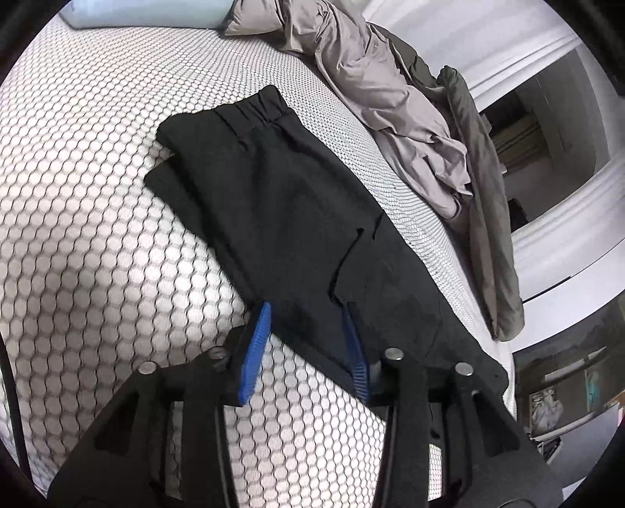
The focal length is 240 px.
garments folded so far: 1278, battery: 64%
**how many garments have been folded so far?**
1278 garments

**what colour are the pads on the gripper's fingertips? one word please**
blue

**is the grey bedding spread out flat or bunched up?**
it's bunched up and crumpled.

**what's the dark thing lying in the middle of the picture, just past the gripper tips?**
a folded pair of black trousers

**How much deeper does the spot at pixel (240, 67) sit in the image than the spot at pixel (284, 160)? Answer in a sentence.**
Subtracting the depth of the spot at pixel (284, 160) from that of the spot at pixel (240, 67) gives 105 mm.

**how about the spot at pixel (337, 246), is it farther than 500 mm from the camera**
No

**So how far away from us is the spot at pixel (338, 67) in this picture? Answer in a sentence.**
The spot at pixel (338, 67) has a depth from the camera of 503 mm.

